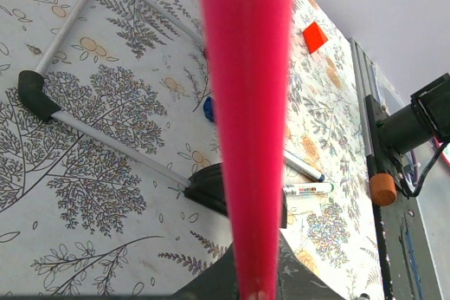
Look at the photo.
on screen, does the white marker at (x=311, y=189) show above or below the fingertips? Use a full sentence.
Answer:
The white marker at (x=311, y=189) appears above the fingertips in the photo.
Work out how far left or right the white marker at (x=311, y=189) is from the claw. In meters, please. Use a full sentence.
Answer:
Taken left-right from the claw, the white marker at (x=311, y=189) is located 0.043 m to the right.
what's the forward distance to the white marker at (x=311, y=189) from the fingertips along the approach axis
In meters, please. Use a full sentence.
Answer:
Counting only the direction the gripper points, the white marker at (x=311, y=189) is ahead of the jaw tips by 0.138 m.
